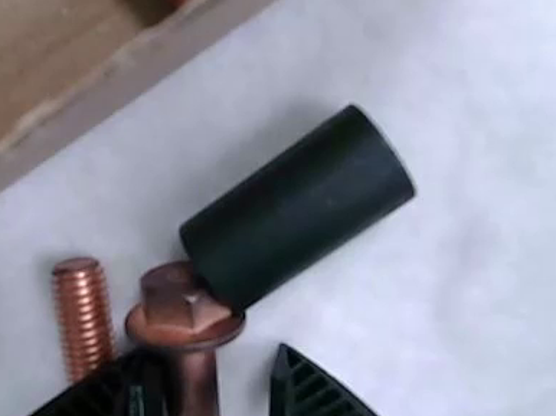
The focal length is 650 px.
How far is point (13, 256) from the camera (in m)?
0.124
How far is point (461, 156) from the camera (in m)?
0.114
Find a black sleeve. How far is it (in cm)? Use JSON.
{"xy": [296, 223], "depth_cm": 10.3}
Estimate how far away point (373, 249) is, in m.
0.120
